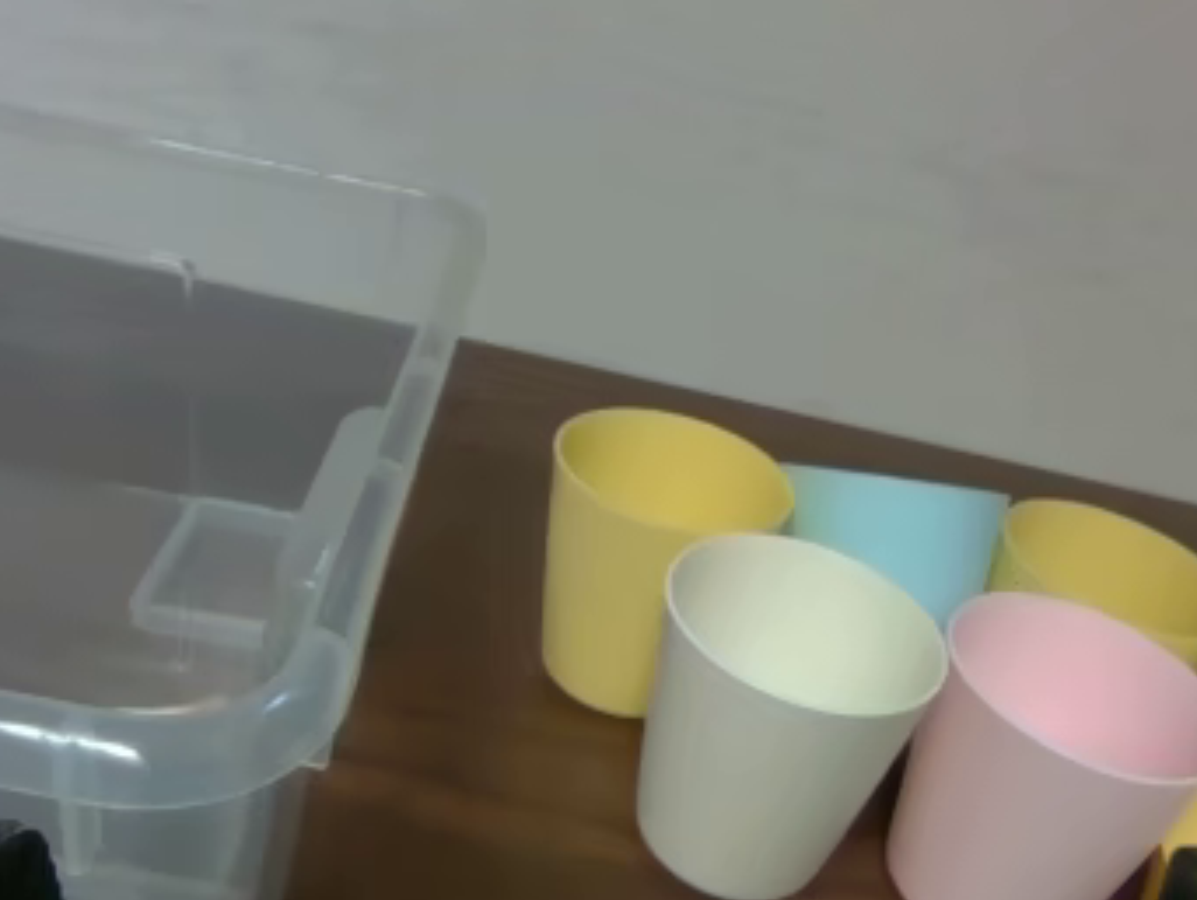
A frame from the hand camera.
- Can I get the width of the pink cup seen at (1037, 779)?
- 6.4 centimeters.
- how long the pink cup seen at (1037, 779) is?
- 9.9 centimeters.
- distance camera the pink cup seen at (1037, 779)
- 27.9 centimeters.
